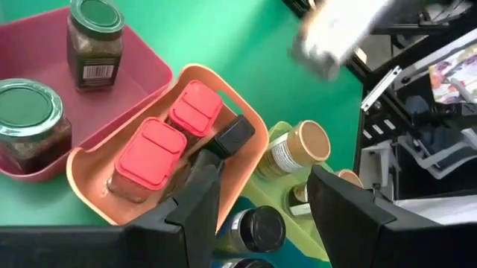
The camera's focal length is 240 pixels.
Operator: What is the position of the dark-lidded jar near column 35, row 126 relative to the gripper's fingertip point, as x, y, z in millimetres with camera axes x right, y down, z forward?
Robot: [-151, -25, 54]
